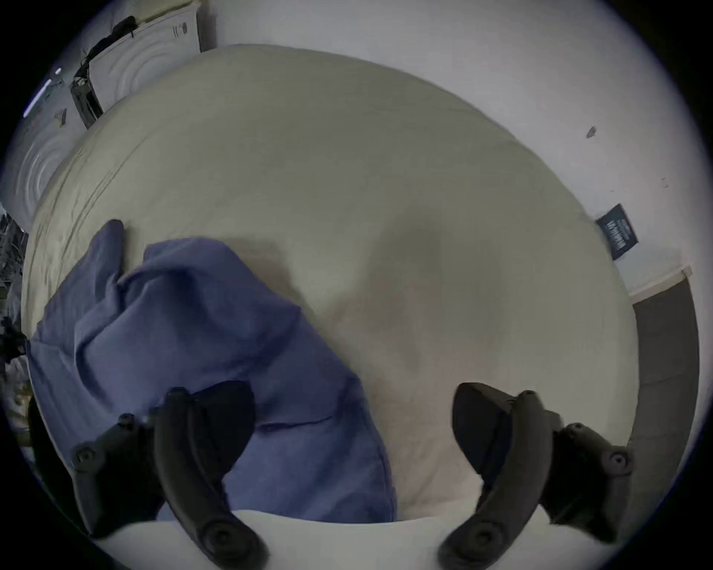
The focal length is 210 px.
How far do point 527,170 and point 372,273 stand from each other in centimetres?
38.0

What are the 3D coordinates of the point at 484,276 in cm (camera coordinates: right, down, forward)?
(10.3, -0.7, 15.0)

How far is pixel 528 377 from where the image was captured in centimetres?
12.7

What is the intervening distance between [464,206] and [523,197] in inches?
5.46

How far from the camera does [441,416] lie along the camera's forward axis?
0.110 meters

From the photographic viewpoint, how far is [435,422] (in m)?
0.108

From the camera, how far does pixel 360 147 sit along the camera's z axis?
17.8 centimetres

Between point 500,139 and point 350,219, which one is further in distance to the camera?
point 500,139

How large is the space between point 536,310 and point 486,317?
0.072 meters

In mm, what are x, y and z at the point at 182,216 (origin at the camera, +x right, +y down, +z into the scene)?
(-137, -54, 123)

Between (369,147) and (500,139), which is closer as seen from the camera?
(369,147)

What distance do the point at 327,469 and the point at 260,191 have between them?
19.3cm

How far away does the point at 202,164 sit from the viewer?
14.2 centimetres

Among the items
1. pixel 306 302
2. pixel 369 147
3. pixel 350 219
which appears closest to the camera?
pixel 306 302

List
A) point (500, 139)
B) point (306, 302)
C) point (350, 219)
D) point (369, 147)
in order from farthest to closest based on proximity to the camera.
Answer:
point (500, 139), point (369, 147), point (350, 219), point (306, 302)

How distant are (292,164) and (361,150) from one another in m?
0.069

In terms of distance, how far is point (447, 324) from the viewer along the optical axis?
5.16 inches

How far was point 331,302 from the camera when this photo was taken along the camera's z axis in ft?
0.404

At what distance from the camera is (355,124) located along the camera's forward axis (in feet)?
0.636

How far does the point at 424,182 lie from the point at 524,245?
0.420 ft

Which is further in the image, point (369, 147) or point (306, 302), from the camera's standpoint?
point (369, 147)

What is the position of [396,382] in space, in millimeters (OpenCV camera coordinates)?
(23, 56, 114)

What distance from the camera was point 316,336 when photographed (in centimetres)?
12.0
